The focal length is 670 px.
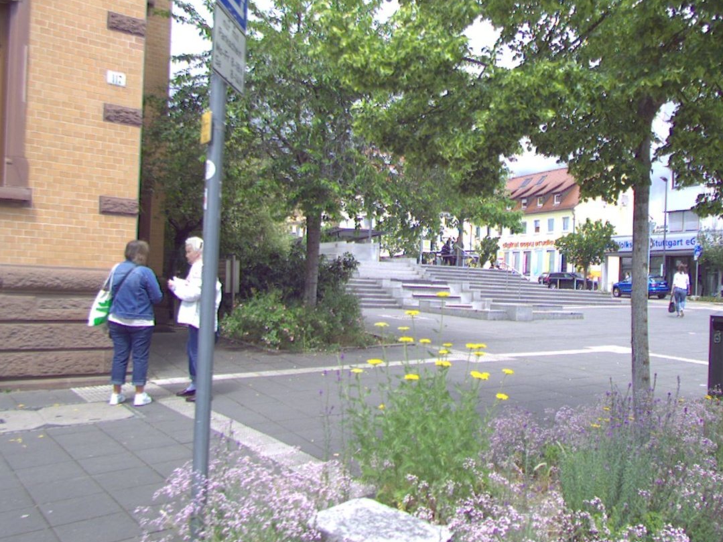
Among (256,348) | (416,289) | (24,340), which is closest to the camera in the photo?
(24,340)

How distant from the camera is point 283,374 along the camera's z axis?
8615 millimetres

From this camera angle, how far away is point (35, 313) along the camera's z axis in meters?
7.60

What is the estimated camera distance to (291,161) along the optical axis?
33.2ft

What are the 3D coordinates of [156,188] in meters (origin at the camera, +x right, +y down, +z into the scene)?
(-3.88, -1.50, 12.86)

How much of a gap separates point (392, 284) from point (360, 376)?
555 inches

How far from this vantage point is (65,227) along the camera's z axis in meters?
7.83

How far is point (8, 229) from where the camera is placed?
24.8ft

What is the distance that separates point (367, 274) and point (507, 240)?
51122 millimetres

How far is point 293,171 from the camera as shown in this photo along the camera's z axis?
1050 centimetres

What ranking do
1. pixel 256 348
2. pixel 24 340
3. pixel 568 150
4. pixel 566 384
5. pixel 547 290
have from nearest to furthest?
pixel 568 150 < pixel 24 340 < pixel 566 384 < pixel 256 348 < pixel 547 290

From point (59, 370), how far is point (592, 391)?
245 inches

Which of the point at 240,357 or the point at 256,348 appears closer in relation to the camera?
the point at 240,357

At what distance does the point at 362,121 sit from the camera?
15.6 ft

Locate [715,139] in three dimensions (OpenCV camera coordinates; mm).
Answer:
(1992, -710, 3662)

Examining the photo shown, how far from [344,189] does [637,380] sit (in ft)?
15.8

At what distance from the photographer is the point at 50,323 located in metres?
7.67

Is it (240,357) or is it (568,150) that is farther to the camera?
(240,357)

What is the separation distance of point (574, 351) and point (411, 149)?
25.2 ft

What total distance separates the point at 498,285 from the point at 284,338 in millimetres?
16265

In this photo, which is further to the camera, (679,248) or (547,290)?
(679,248)

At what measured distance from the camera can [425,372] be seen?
8.94m

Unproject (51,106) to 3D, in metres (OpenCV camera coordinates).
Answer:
(-3.53, -1.81, 7.79)
